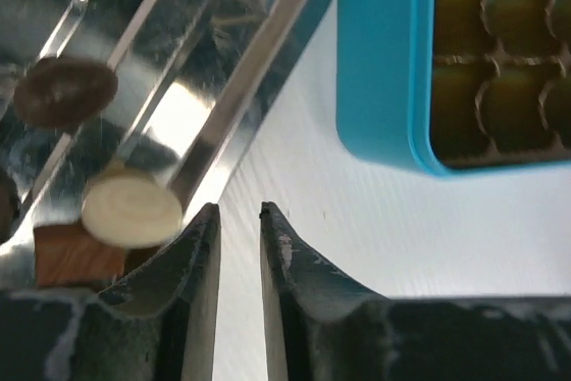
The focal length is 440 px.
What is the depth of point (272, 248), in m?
0.101
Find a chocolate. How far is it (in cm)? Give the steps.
Pixel: (68, 86)
Endpoints: (15, 89), (113, 97)
Apparent size = sqrt((113 - 15)^2 + (97 - 89)^2) = 98 px
Real size: about 3.4 cm
Depth = focal length * real size / apparent size = 440 * 3.4 / 98 = 15.3 cm
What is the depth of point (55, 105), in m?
0.157
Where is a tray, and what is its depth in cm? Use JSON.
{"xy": [201, 17], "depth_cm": 18.8}
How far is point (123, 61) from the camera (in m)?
0.179
